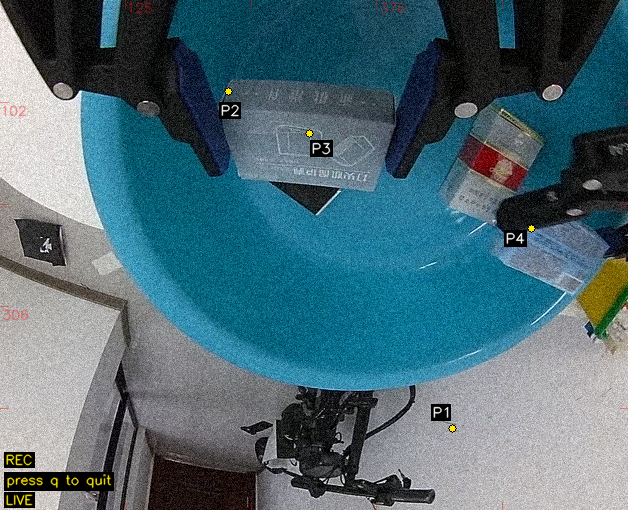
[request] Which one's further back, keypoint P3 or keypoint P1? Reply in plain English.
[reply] Between keypoint P1 and keypoint P3, the one that lies farther from the camera is keypoint P1.
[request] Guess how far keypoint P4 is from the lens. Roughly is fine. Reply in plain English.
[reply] From where the picture was taken, keypoint P4 is about 121 millimetres away.
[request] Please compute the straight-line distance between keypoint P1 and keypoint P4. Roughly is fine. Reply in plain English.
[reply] The direct distance between keypoint P1 and keypoint P4 works out to 1024 millimetres.
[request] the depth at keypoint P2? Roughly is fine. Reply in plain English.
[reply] The camera's distance to keypoint P2 comes out to 99 millimetres.
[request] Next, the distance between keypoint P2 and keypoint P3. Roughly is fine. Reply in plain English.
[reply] Straight-line distance, keypoint P2 to keypoint P3: 34 millimetres.
